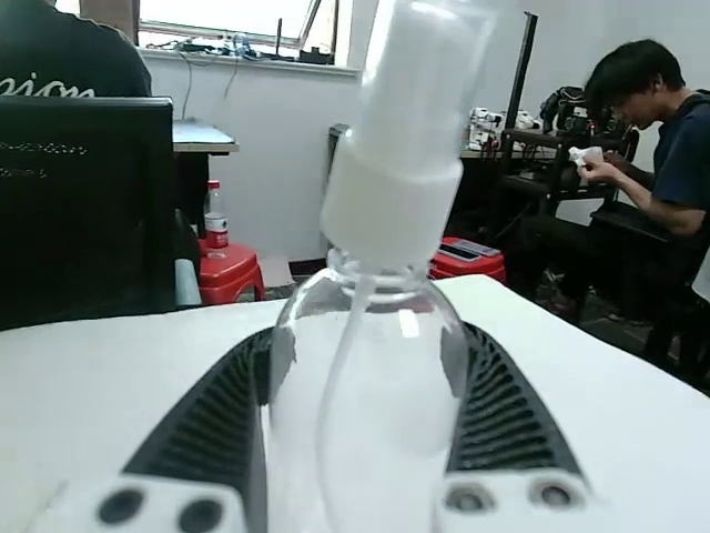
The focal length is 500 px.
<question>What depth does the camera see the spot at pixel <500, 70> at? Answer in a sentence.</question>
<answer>Relative to the camera, the spot at pixel <500, 70> sits at a depth of 256.7 centimetres.</answer>
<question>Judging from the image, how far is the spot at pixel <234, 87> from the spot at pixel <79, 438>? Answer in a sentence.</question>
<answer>The segment joining the spot at pixel <234, 87> and the spot at pixel <79, 438> has a length of 193.3 centimetres.</answer>
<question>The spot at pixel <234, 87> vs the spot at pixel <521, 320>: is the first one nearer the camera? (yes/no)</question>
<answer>no</answer>
